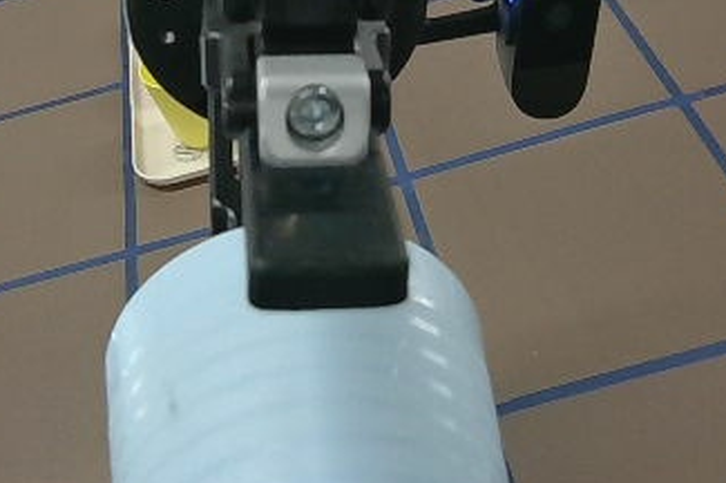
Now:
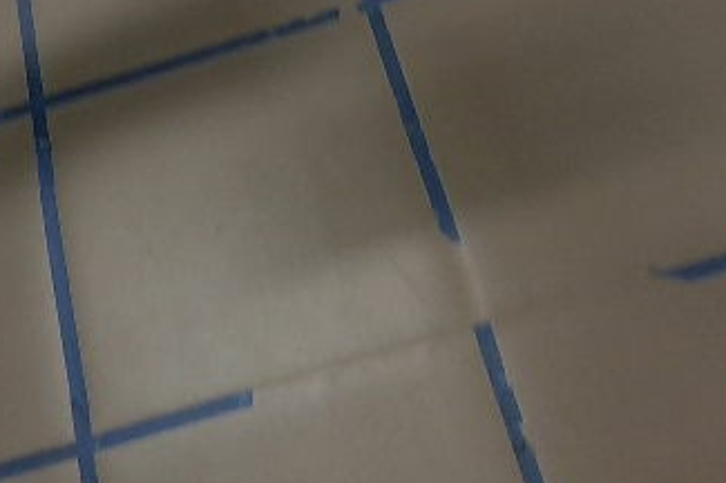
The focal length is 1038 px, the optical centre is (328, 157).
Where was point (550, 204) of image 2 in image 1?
out of view
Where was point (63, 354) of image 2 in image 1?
out of view
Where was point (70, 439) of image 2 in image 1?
out of view
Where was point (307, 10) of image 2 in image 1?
hidden
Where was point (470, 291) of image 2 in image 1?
out of view
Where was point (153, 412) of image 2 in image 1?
out of view
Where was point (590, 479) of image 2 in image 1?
out of view
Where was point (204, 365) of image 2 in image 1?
out of view
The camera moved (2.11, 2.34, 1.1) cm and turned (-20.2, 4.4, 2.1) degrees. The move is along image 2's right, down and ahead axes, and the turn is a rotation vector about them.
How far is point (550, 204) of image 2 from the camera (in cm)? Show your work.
In image 1: out of view, so can't triangulate
Depth: about 61.3 cm
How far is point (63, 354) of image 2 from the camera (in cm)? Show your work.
In image 1: out of view, so can't triangulate
Depth: about 63.0 cm
